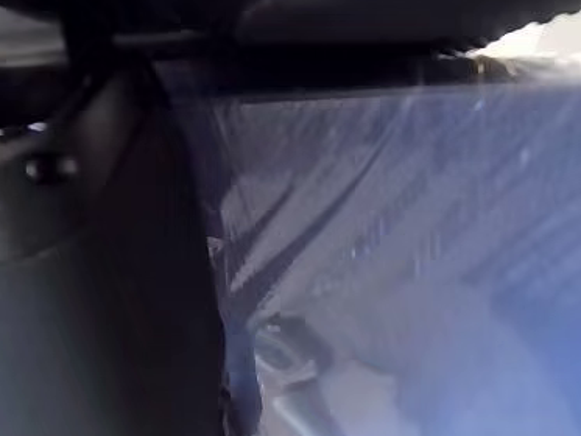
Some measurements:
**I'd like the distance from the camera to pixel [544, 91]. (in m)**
roughly 0.069 m

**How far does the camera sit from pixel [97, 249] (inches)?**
roughly 2.0 in

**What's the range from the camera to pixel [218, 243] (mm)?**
roughly 78 mm

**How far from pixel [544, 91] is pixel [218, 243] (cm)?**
roughly 5.4 cm

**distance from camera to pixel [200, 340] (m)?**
roughly 0.069 m

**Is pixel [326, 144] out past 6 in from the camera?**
no

